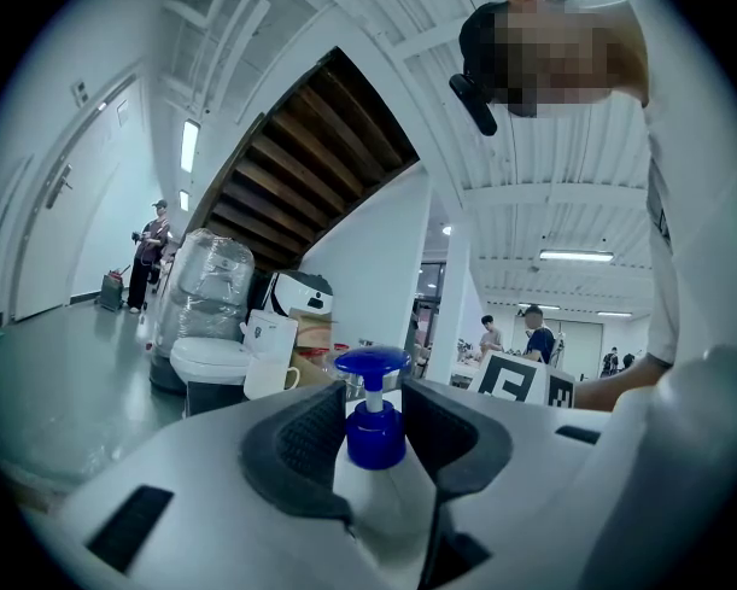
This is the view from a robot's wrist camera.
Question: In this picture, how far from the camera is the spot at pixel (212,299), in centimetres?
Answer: 99 centimetres

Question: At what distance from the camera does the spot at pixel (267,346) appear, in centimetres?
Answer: 98 centimetres

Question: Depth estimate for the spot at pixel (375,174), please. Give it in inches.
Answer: 65 inches

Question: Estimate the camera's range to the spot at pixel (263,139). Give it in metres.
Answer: 1.15 metres

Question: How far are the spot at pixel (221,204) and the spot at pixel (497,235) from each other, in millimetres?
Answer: 3759 millimetres

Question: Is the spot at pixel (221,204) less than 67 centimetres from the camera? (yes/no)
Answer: No

